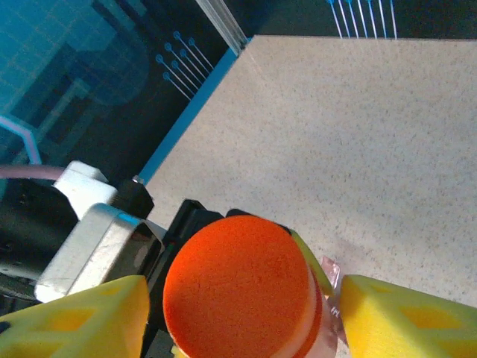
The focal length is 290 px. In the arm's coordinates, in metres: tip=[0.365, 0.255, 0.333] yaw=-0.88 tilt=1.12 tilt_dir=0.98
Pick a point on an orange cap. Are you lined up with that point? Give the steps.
Orange cap: at (235, 287)
Where the gripper would land if it went straight down: (243, 290)
Error right in the picture ≈ 0.002 m
Error up in the picture ≈ -0.002 m
Picture right, in the arm's axes = (cos(yaw), sin(yaw)) = (cos(-0.88), sin(-0.88)) = (0.637, -0.771)
Picture up, in the arm's axes = (-sin(yaw), cos(yaw)) = (0.771, 0.637)
Move = error right × picture right + error up × picture up = 0.002 × (0.637, -0.771) + (-0.002) × (0.771, 0.637) = (0.000, -0.003) m
Target = tip + move = (0.365, 0.255) + (0.000, -0.003) = (0.365, 0.252) m
Distance to move = √(0.000² + (-0.003)²) = 0.003 m
Lined up (within 0.02 m)? 0.003 < 0.02, so yes
